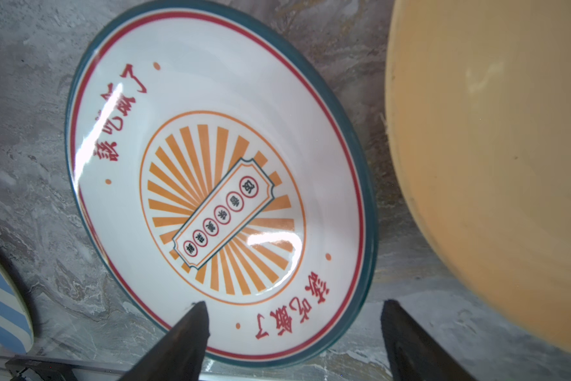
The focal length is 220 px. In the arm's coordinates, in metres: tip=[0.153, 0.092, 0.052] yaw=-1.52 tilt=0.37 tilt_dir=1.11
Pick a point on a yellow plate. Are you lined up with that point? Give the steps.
Yellow plate: at (493, 81)
Where the gripper would land: (310, 265)
Gap right in the picture ≈ 0.068 m
Gap up in the picture ≈ 0.089 m
Picture right, in the arm's axes = (cos(yaw), sin(yaw)) = (cos(-1.52), sin(-1.52)) = (0.051, -0.999)
Picture up, in the arm's axes = (-sin(yaw), cos(yaw)) = (0.999, 0.051)
Move = gap right · picture right + gap up · picture up = 0.068 · (0.051, -0.999) + 0.089 · (0.999, 0.051) = (0.092, -0.063) m
Target = tip + move = (0.153, 0.092) + (0.092, -0.063) = (0.245, 0.029) m
Distance to move = √(0.092² + (-0.063)²) = 0.112 m
Lined up (within 0.02 m)? 0.112 ≥ 0.02, so no
